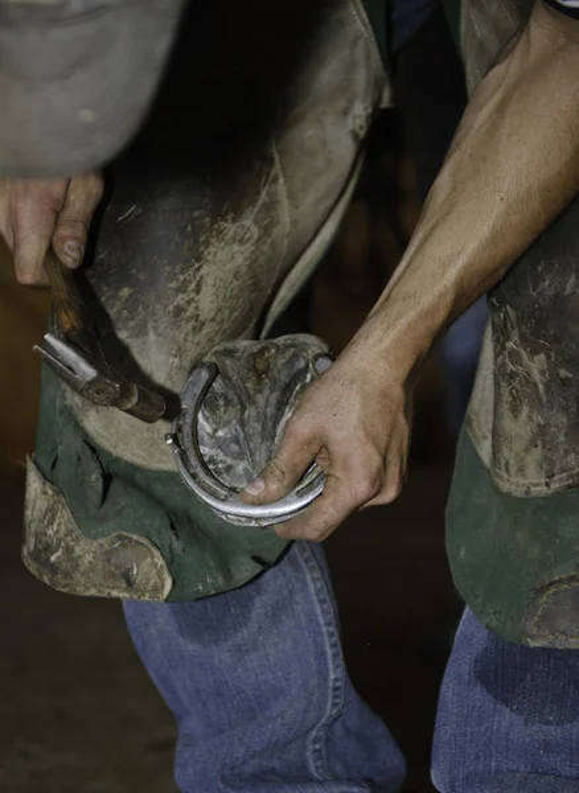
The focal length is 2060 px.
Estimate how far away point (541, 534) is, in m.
1.679
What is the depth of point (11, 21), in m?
1.001
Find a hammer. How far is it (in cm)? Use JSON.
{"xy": [87, 353], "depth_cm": 160.4}
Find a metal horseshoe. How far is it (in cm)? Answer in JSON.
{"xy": [206, 476], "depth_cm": 160.4}
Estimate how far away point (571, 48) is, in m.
1.485
